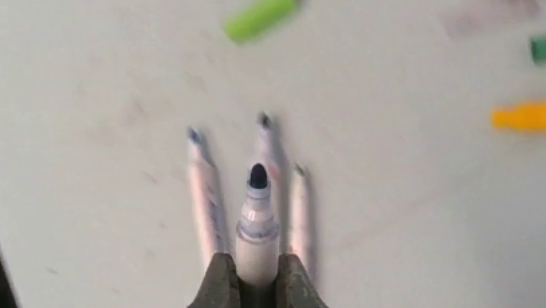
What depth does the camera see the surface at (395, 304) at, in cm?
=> 27.8cm
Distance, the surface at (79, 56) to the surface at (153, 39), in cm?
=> 4.6cm
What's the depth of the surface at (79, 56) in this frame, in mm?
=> 336mm
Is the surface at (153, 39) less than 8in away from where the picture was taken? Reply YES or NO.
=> NO
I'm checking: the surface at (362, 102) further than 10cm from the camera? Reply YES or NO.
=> YES
